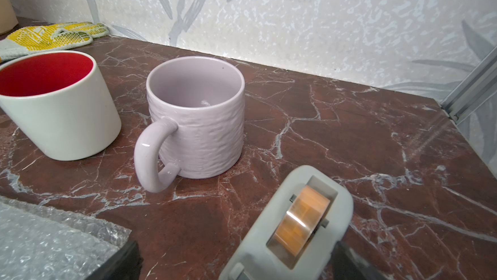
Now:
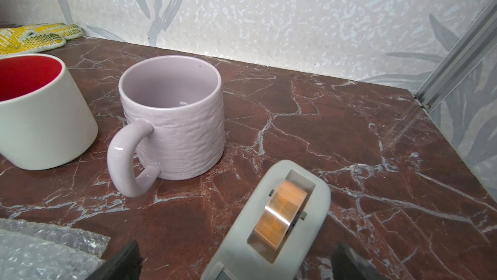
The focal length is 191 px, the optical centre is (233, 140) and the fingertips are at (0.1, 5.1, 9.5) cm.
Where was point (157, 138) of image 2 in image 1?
[180, 136]
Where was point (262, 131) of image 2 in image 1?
[280, 135]
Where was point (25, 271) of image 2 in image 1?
[54, 255]
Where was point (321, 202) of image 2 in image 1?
[343, 211]
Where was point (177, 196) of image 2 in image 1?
[195, 195]
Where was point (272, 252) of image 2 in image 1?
[292, 258]
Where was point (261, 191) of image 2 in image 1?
[281, 195]
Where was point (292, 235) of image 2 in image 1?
[313, 243]
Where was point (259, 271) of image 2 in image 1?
[278, 276]
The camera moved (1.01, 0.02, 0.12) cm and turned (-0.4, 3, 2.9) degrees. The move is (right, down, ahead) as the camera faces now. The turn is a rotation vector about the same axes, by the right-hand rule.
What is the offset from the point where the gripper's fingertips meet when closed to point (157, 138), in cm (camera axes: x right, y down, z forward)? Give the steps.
Match in image 1: (180, 136)
Lens distortion: small
Without the rotation = (180, 136) rotated by (0.4, -3, -2.9) degrees = (169, 138)
Shift in x = 169 - 157 = 12 px
Pixels from centre = 169 - 233 = -64 px
Depth = (focal length * move right - pixels from centre * move ahead) / shift = (191 * 1.01 - (-64) * 0.12) / 12 = (192.91 - (-7.68)) / 12 = 200.59 / 12 = 16.7 cm
Right of the camera = (x - centre x) * depth / focal length = (157 - 233) * 16.7 / 191 = -6.6 cm
Down from the camera = (y - centre y) * depth / focal length = (138 - 140) * 16.7 / 191 = -0.2 cm
From the fingertips = (right, down, depth) - fingertips = (-6.6, -0.2, 16.7) - (0.1, 5.1, 9.5) = (-6.7, -5.3, 7.2) cm
Between the fingers? no
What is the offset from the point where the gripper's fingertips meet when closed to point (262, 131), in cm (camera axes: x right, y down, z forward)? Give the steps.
Match in image 1: (280, 135)
Lens distortion: small
Without the rotation = (280, 135) rotated by (0.4, -3, -2.9) degrees = (269, 132)
Shift in x = 269 - 262 = 7 px, too small to triangulate
Depth by eye ~ 26.7 cm
Right of the camera ~ 4.0 cm
Down from the camera ~ -1.1 cm
From the fingertips = (right, down, depth) - fingertips = (4.0, -1.1, 26.7) - (0.1, 5.1, 9.5) = (3.9, -6.2, 17.2) cm
Between the fingers? no
